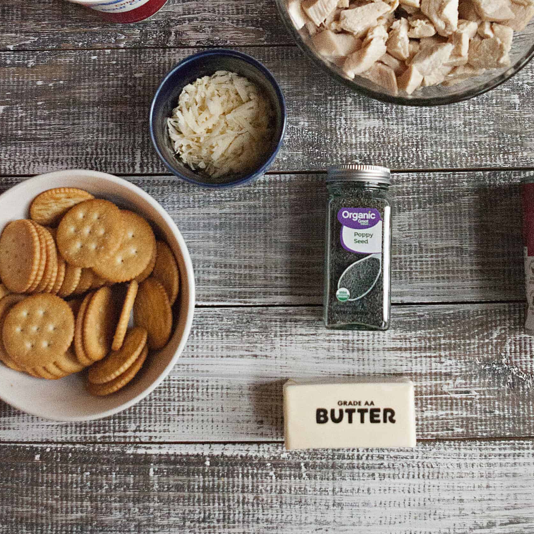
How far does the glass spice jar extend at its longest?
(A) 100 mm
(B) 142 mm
A
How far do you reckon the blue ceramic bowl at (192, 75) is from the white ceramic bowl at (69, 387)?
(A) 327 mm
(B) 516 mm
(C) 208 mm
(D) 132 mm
C
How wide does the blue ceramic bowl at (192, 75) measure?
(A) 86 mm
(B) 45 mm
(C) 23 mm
A
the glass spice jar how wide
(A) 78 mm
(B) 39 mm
B
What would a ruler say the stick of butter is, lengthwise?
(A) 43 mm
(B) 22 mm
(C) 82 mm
C
